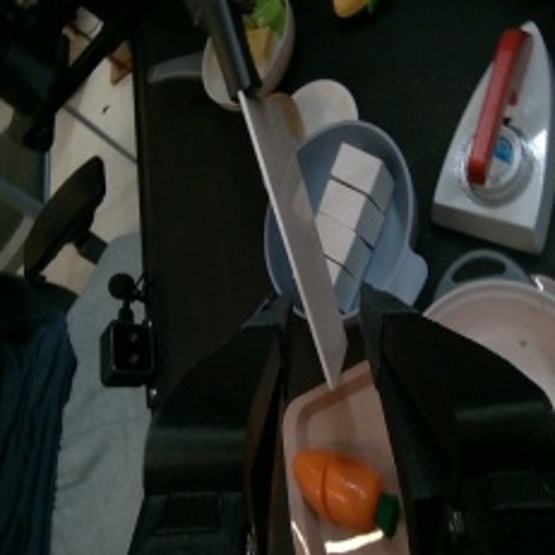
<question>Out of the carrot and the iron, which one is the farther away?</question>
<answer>The carrot.</answer>
